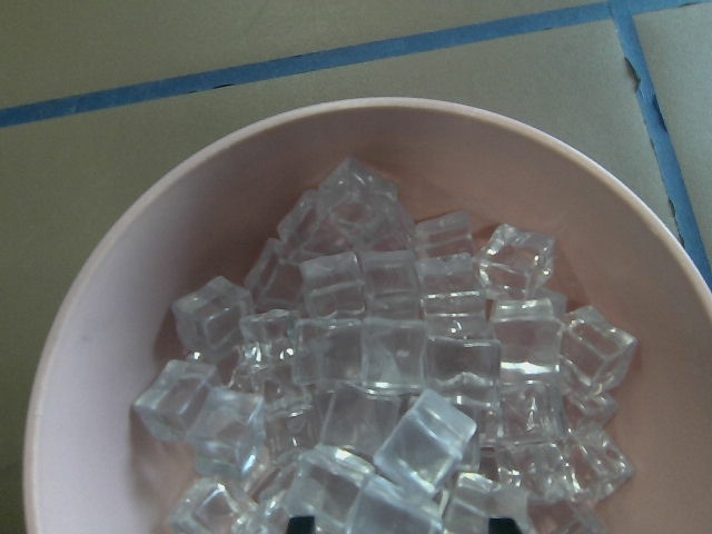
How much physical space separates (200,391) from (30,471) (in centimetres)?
5.7

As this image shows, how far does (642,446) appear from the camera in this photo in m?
0.18

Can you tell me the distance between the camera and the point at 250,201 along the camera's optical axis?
7.27 inches

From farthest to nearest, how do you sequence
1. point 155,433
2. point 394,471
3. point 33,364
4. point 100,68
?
point 100,68
point 33,364
point 155,433
point 394,471

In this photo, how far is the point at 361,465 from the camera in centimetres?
17.1

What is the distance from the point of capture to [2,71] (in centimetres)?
26.6

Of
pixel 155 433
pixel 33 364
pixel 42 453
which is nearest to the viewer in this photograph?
pixel 42 453

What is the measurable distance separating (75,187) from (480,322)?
0.21 m

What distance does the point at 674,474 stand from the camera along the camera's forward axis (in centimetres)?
16.3

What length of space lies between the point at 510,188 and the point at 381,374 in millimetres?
79

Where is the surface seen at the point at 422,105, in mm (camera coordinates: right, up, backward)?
(20, 49, -157)

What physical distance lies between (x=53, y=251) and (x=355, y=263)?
158mm

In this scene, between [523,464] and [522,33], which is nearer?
[523,464]

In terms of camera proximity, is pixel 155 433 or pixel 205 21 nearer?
pixel 155 433

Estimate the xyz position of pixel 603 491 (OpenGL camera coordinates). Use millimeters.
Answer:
(86, -79, -180)

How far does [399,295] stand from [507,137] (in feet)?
0.22

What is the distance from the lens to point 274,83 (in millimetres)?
265

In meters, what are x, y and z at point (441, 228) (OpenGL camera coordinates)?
(0.032, 0.014, -0.198)

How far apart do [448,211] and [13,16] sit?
0.26 m

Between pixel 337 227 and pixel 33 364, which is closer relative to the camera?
pixel 337 227

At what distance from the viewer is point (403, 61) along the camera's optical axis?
0.27 m

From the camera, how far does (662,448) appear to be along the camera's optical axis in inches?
6.64

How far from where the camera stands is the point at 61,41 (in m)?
0.27
